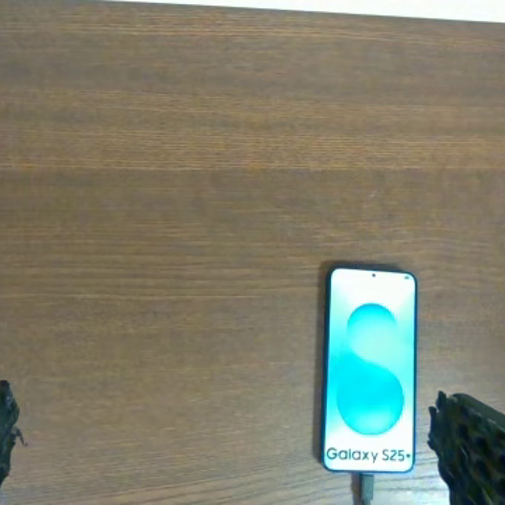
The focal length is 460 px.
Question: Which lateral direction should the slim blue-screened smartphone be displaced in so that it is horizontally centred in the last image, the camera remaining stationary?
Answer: Left

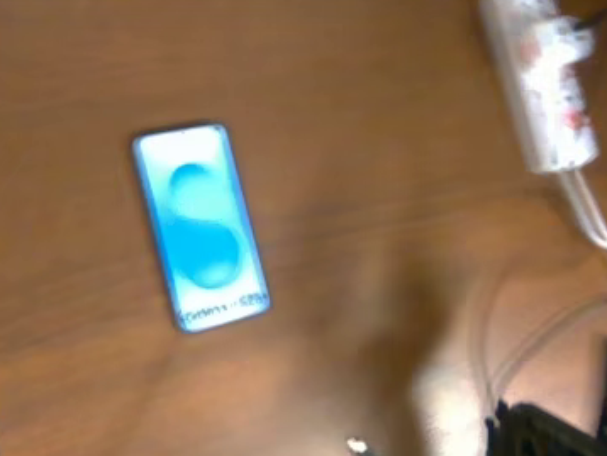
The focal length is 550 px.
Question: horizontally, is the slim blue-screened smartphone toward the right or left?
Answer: Left

